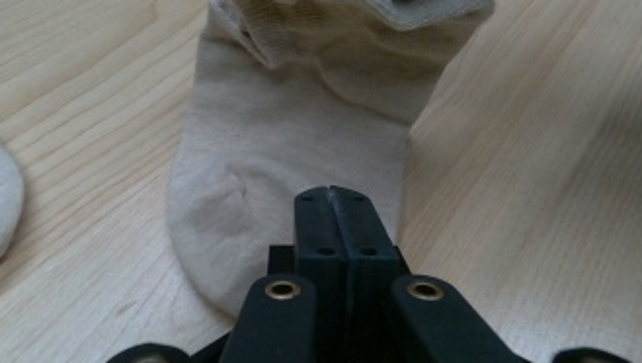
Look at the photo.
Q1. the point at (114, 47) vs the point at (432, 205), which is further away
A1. The point at (114, 47).

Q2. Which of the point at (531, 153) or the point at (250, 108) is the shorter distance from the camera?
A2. The point at (250, 108).

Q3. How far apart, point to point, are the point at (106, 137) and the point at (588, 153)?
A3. About 18.9 cm.

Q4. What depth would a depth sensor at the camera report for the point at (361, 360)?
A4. About 7.3 cm.

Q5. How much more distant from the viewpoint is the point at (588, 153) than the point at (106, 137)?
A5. About 2.5 cm.

